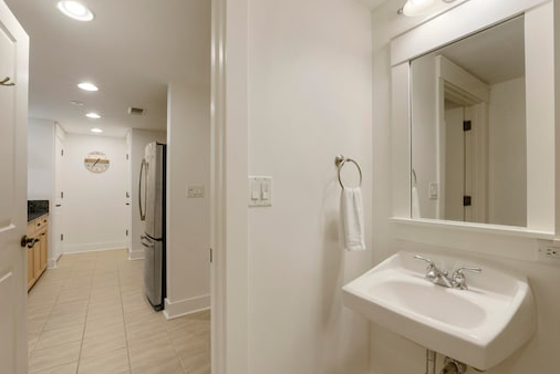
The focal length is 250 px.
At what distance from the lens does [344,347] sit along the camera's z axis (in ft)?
4.69

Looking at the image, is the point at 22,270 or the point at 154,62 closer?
the point at 22,270

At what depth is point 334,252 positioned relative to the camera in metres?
1.40

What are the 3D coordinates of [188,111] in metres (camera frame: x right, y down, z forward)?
(-0.97, -0.80, 2.60)

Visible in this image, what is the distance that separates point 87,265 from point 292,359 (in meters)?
4.38

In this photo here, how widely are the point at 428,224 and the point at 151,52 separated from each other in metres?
2.33

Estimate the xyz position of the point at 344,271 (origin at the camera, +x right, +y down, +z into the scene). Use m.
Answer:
(0.37, 0.49, 1.45)

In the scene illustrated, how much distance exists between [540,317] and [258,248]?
1.15m

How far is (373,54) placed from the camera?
5.26 ft

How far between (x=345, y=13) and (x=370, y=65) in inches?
13.2

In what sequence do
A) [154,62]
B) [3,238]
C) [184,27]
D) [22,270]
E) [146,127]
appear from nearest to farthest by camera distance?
[3,238]
[22,270]
[184,27]
[154,62]
[146,127]

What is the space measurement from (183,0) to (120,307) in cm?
293

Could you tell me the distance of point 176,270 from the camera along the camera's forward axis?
99.4 inches

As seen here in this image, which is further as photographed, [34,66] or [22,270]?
[34,66]

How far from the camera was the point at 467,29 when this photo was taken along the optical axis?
1223 mm

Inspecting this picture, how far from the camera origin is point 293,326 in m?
1.23

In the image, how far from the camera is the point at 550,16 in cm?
100

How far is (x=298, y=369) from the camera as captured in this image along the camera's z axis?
124cm

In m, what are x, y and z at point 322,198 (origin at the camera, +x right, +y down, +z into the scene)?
(0.23, 0.06, 1.34)

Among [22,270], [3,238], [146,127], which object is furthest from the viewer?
[146,127]

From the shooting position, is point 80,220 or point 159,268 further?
point 80,220

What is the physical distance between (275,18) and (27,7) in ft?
5.14

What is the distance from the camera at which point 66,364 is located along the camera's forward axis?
1755 millimetres
